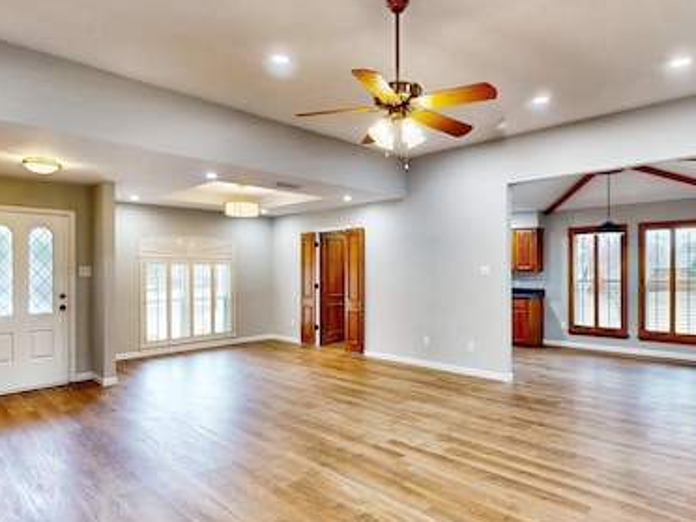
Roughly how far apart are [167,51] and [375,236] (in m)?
4.45

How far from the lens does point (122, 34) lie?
11.4 feet

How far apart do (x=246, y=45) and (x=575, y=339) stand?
7348 mm

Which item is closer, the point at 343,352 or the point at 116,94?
the point at 116,94

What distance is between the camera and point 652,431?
3948mm

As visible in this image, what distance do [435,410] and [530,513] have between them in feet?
6.70

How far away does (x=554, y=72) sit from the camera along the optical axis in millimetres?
3885

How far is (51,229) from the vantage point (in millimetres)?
6240

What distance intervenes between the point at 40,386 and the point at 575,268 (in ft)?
27.0

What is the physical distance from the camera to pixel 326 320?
9001 mm

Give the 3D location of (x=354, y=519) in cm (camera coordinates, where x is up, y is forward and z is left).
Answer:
(-147, 272, -5)

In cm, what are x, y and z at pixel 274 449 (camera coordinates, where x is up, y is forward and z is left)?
(-149, 381, 56)

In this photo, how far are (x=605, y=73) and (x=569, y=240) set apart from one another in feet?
16.5

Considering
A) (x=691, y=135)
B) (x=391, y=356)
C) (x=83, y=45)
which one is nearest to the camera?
(x=83, y=45)

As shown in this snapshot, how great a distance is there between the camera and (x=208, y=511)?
2865 mm

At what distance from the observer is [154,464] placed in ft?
11.8

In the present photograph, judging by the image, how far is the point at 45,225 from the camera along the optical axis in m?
6.19

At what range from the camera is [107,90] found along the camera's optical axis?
4119 mm

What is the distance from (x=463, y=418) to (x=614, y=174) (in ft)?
16.0

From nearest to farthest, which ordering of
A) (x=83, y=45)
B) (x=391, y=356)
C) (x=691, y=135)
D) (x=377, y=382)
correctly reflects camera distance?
(x=83, y=45), (x=691, y=135), (x=377, y=382), (x=391, y=356)

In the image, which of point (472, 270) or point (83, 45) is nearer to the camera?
point (83, 45)

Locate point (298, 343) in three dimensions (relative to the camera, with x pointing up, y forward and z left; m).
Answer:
(-1.56, 9.13, 0.88)

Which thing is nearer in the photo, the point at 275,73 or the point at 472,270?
the point at 275,73
